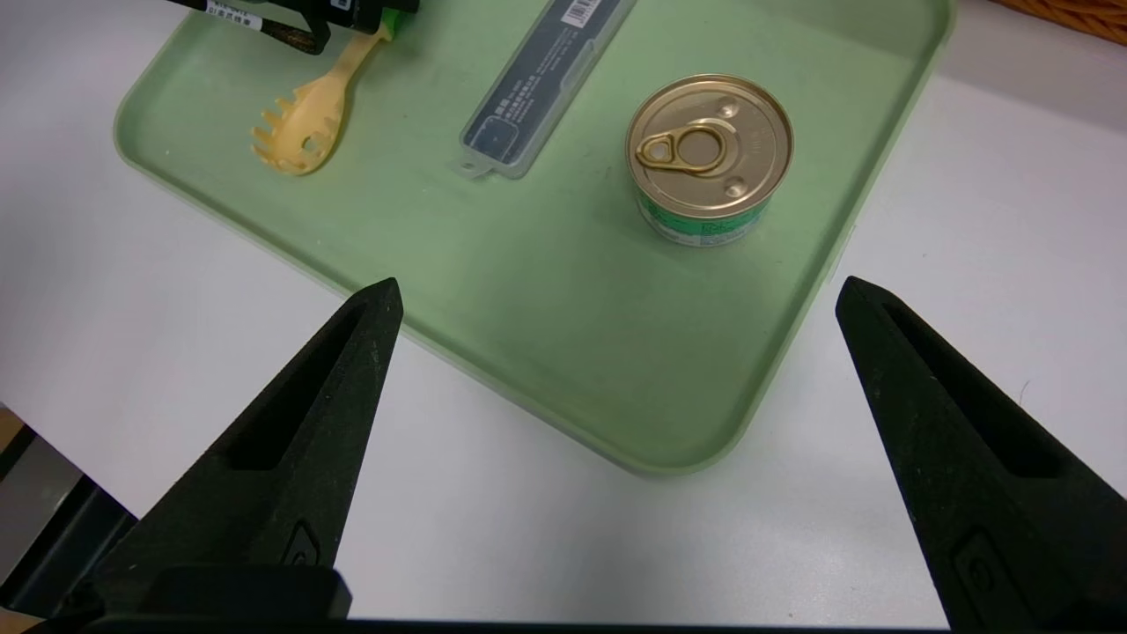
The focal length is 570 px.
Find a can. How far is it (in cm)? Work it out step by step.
Position in the image: (710, 137)
Edge pixels: (658, 231), (748, 81)
Size in the image = √((748 - 658)² + (231 - 81)²) = 175 px
Physical size ≈ 7.1 cm
Distance = focal length × physical size / size in the image = 570 × 7.1 / 175 = 23.1 cm
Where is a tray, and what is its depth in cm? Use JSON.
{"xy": [623, 328], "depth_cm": 25.4}
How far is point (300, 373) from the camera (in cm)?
8.6
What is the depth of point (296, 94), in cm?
29.5
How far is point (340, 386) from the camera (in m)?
0.085
